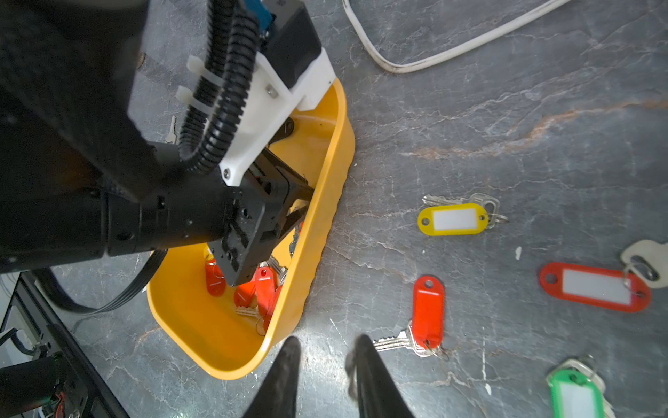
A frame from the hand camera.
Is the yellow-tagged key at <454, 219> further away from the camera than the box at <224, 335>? No.
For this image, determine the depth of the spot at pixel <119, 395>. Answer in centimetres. 31.5 cm.
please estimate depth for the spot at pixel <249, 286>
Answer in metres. It's roughly 0.249 m from the lens.
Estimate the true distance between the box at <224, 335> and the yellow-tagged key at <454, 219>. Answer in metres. Around 0.224 m.
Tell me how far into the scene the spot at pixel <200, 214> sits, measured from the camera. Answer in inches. Around 5.1 in.
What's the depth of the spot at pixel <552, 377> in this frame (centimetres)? It's roughly 14.5 cm from the lens.
